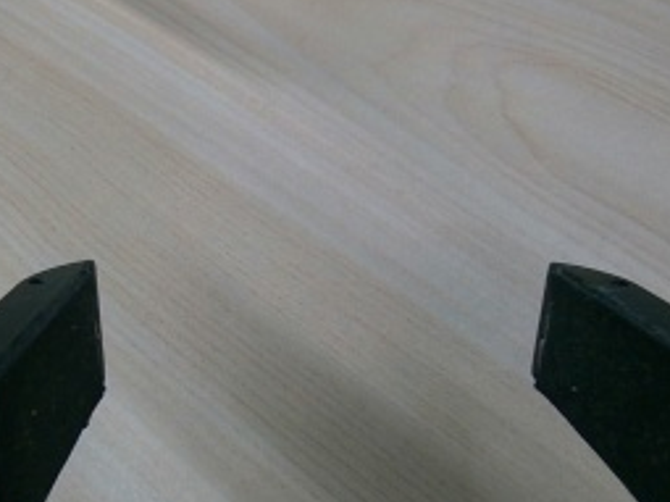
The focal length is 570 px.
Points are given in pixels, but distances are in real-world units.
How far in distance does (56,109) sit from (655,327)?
0.164 meters

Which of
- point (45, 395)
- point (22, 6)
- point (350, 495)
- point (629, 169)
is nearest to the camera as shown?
point (45, 395)

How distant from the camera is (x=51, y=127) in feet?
0.541

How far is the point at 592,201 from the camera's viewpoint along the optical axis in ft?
0.488

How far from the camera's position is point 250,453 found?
132 mm

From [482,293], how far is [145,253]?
0.285ft

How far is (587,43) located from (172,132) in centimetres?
11.8

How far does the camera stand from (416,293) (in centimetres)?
14.3

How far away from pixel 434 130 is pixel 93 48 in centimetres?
10.9

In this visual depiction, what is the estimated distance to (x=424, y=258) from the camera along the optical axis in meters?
0.146

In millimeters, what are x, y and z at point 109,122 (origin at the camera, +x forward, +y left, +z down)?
(164, 68, -39)

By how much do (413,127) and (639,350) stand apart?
0.310 feet

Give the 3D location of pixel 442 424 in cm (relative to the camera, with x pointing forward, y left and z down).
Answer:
(13.3, -2.4, 3.9)

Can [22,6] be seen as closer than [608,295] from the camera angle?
No

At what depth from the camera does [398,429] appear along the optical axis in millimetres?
132

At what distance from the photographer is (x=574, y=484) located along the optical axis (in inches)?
5.02

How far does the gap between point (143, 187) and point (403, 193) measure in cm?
7.2

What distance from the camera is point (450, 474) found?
129 millimetres

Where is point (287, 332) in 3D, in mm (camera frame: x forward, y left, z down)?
(141, 12, 20)

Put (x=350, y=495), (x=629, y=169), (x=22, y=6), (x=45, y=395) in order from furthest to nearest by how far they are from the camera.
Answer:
(x=22, y=6), (x=629, y=169), (x=350, y=495), (x=45, y=395)

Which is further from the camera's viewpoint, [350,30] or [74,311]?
[350,30]

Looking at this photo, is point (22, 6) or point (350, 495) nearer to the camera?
point (350, 495)

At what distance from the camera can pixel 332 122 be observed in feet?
0.526
